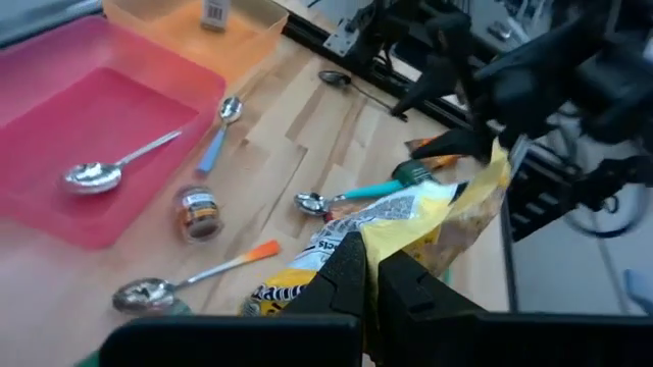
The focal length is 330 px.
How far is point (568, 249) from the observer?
2033mm

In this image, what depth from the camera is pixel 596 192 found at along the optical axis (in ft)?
2.389

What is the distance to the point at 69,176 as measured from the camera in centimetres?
31.9

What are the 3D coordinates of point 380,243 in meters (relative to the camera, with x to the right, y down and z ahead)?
(0.014, 0.016, 0.093)

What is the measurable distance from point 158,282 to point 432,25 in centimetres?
36.5

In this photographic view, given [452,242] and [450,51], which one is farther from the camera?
[450,51]

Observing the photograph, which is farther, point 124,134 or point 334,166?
point 334,166

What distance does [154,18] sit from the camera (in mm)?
552

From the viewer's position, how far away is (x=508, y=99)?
12.20 inches

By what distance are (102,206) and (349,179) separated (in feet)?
1.034

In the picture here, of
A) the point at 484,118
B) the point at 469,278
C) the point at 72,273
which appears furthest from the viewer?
the point at 469,278

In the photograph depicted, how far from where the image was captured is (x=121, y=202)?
323 mm

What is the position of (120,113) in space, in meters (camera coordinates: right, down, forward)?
(-0.266, -0.093, 0.419)

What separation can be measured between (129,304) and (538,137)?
39.1cm

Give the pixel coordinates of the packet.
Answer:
[429,216]

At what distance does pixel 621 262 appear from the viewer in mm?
2179

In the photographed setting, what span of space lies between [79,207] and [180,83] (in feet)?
0.682

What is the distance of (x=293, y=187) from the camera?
0.456 meters
